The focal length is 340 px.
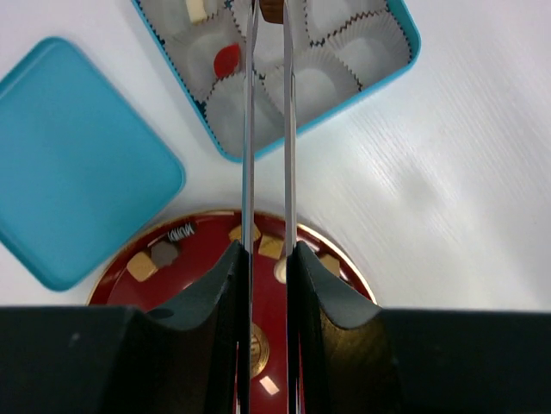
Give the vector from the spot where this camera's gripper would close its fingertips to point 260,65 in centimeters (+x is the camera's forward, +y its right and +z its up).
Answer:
(15.4, -1.1, 14.7)

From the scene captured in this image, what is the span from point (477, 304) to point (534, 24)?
0.274 m

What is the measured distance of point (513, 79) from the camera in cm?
32.0

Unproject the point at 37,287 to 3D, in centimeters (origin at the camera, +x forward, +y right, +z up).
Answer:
(34.5, -24.7, -8.1)

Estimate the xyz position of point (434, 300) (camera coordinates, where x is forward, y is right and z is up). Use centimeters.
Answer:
(34.6, 16.3, -9.4)

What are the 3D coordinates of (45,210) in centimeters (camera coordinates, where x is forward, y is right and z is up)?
(33.6, -23.2, -0.1)

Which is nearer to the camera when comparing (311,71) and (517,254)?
(311,71)

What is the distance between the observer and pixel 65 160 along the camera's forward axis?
33.0 cm

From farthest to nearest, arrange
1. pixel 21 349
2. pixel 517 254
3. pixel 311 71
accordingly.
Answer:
1. pixel 517 254
2. pixel 311 71
3. pixel 21 349

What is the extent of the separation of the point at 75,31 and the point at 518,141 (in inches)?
17.26

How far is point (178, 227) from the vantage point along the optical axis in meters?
0.328

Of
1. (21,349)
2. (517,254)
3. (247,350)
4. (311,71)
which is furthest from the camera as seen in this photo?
(517,254)

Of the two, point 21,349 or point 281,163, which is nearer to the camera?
point 21,349

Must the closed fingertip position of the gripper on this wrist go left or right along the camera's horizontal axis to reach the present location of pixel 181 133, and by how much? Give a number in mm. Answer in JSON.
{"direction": "left", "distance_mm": 89}

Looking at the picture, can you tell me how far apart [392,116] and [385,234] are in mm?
115

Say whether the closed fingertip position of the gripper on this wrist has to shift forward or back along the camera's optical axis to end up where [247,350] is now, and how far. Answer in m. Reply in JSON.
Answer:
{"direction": "back", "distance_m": 0.024}

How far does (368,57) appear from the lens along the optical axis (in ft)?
1.034

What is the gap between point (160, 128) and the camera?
0.326 meters

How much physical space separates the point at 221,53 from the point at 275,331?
274 mm

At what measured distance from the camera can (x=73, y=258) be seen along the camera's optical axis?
0.341m

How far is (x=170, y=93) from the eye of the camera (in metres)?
0.322

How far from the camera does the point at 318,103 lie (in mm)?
320

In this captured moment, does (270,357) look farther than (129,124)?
Yes

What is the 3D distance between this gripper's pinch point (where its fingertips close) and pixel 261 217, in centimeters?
16.8

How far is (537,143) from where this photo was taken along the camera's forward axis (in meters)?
0.327

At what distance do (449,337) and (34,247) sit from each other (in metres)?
0.405

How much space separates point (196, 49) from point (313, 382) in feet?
1.024
